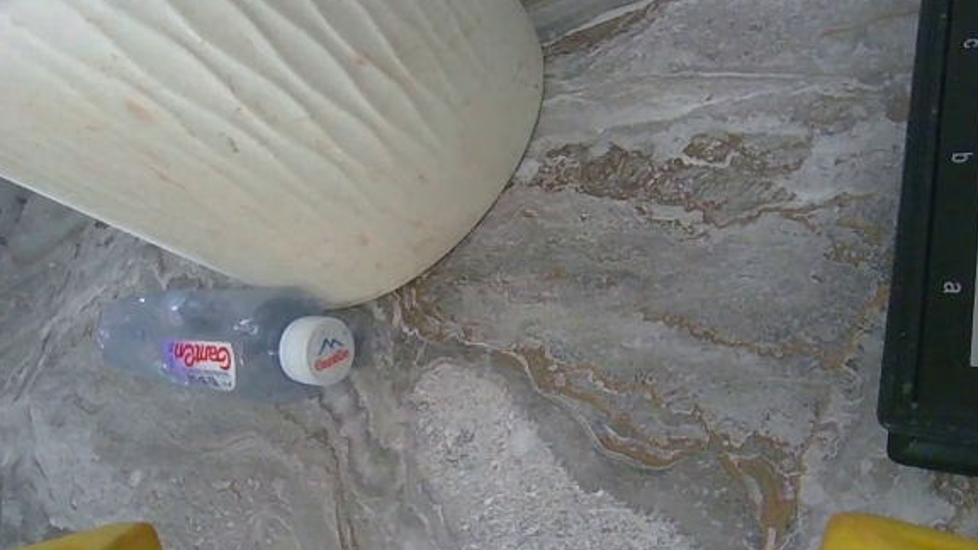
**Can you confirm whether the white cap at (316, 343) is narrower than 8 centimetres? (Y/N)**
Y

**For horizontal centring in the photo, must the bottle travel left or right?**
right

